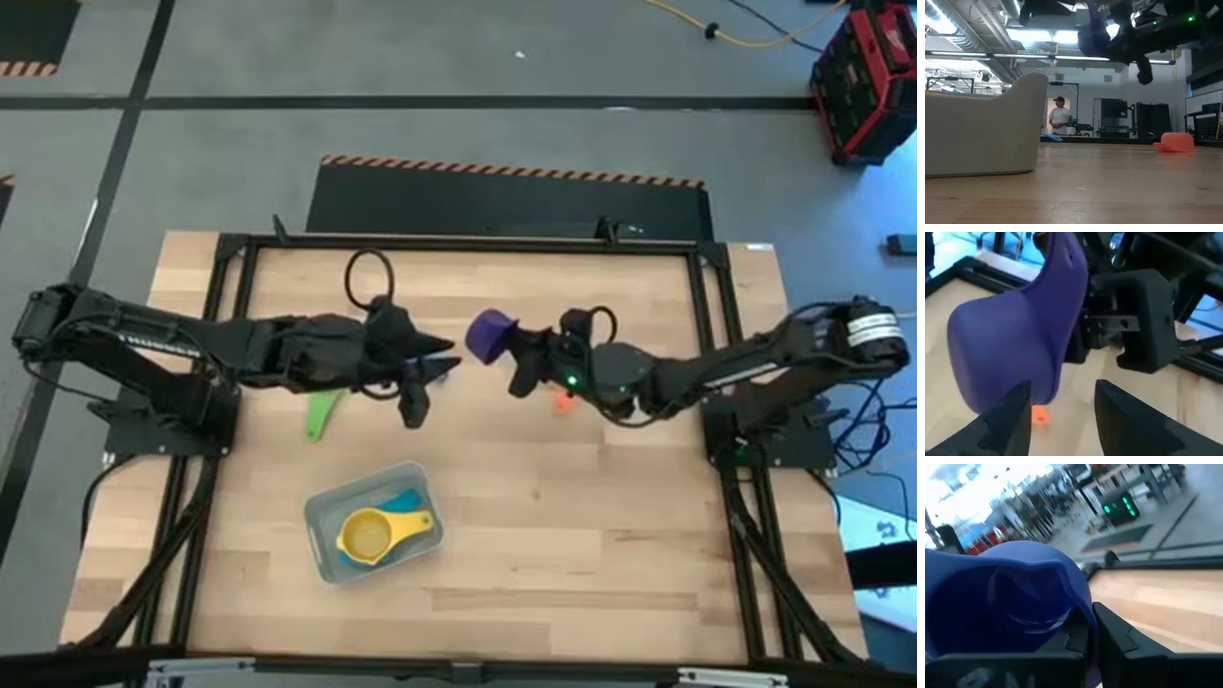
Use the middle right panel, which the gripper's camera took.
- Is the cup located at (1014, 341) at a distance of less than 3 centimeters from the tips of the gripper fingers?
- No
